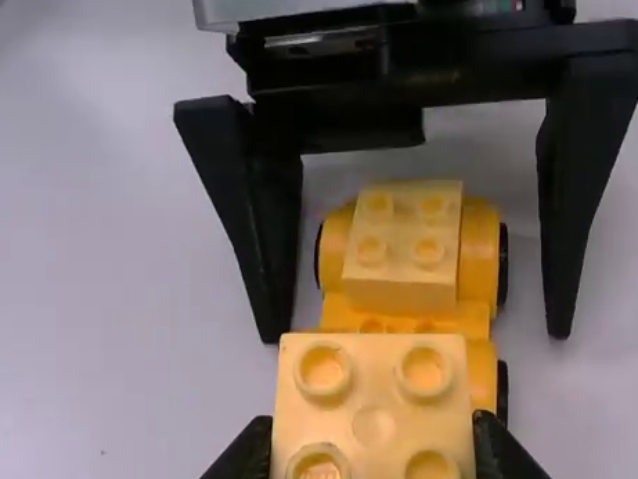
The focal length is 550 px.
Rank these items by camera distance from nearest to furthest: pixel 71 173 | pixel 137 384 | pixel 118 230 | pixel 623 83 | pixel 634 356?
pixel 623 83 → pixel 634 356 → pixel 137 384 → pixel 118 230 → pixel 71 173

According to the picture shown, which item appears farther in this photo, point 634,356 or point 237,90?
point 237,90

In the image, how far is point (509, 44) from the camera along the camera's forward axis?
13.9 centimetres

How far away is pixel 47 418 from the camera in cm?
19.1

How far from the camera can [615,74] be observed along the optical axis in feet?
0.426

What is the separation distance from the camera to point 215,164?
16.4cm

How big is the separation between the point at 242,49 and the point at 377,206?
6.0 cm

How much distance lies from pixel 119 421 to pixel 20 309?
73 mm

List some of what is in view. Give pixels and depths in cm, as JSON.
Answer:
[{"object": "studded block", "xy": [374, 385], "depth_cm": 8.9}]

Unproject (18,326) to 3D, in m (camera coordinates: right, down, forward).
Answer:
(-0.115, 0.033, 0.219)

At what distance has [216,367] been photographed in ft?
0.619

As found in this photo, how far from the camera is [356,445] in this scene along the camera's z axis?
0.085 metres

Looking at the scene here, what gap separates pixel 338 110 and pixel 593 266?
0.334 ft

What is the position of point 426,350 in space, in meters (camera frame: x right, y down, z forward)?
(0.018, 0.019, 0.091)

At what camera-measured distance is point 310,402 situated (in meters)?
0.089

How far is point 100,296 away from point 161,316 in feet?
0.099

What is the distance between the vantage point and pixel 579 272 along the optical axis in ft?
0.485

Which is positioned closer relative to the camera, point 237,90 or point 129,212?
point 129,212
